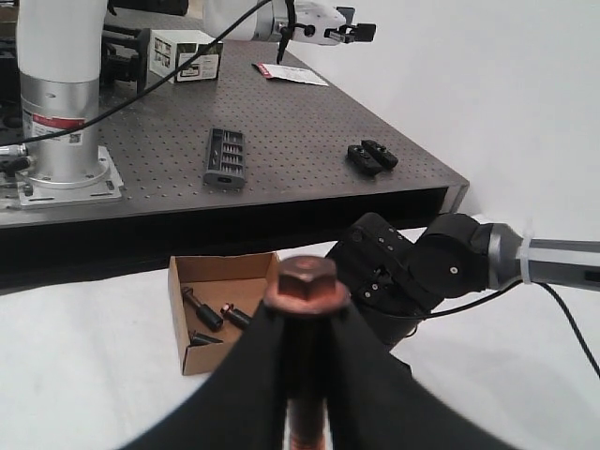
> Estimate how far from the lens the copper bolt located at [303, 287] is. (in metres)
roughly 0.10 metres
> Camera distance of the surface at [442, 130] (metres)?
roughly 1.08 metres
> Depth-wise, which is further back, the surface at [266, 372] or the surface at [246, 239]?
the surface at [246, 239]
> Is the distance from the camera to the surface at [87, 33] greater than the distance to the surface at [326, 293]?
yes
